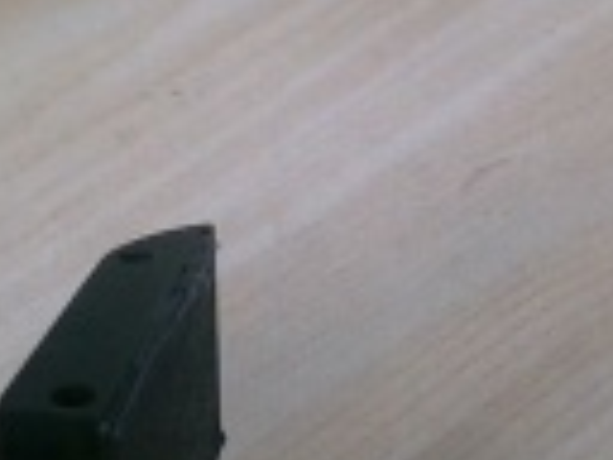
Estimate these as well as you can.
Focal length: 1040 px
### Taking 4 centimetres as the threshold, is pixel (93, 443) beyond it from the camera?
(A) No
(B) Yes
(B)

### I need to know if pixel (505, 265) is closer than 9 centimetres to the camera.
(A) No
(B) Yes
(A)

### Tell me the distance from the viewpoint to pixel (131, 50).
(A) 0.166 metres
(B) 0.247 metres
(A)

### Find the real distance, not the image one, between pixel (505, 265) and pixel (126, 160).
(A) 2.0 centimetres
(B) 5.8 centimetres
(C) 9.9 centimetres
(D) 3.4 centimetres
(B)

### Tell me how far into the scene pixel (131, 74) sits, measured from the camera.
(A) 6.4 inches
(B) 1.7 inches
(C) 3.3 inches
(A)

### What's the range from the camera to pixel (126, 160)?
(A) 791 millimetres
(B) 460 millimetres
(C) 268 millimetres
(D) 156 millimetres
(D)

